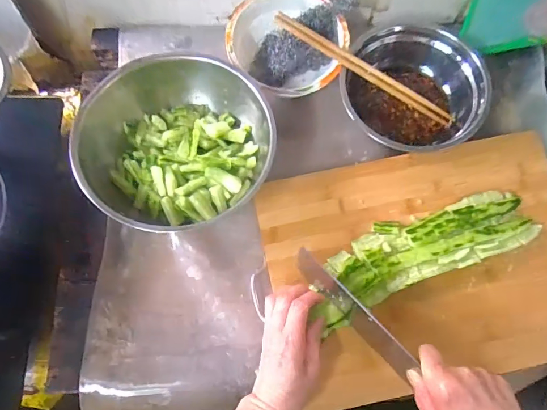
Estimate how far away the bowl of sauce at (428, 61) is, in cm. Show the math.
Endpoints: (340, 87), (491, 87)
Real size ≈ 19.6 cm
Apparent size = 491 − 340 = 151 px
Focal length ≈ 380 px
Depth = focal length × real size / apparent size = 380 × 19.6 / 151 = 49.3 cm
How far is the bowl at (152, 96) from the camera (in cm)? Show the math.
Endpoints: (68, 140), (276, 140)
Real size ≈ 25.0 cm
Apparent size = 276 − 68 = 208 px
Depth = focal length × real size / apparent size = 380 × 25.0 / 208 = 45.7 cm
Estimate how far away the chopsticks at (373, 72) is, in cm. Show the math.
Endpoints: (275, 15), (451, 123)
Real size ≈ 26.1 cm
Apparent size = √((451 − 275)² + (123 − 15)²) = 206 px
Depth = focal length × real size / apparent size = 380 × 26.1 / 206 = 48.1 cm
